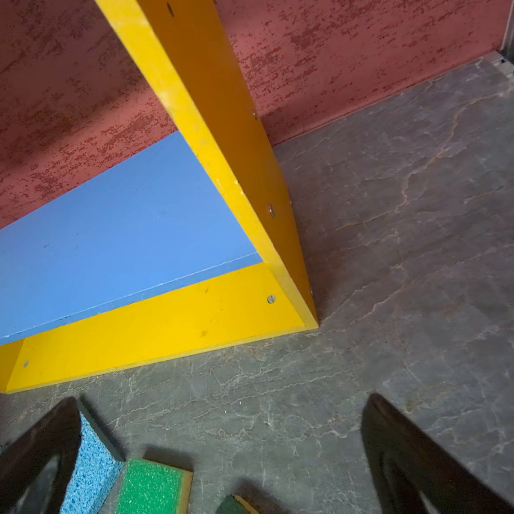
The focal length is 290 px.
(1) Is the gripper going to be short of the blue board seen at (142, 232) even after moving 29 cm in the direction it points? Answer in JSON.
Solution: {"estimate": false}
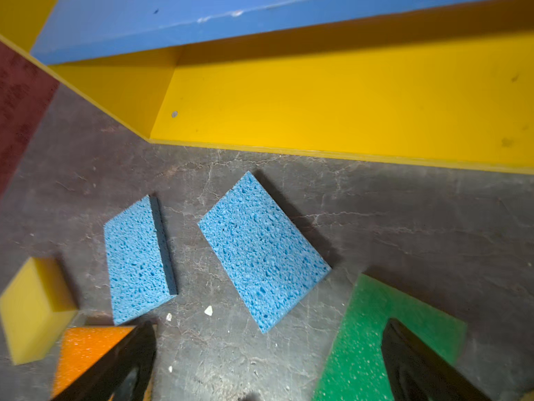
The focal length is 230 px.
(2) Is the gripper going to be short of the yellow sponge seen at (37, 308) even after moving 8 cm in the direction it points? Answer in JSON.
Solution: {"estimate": true}
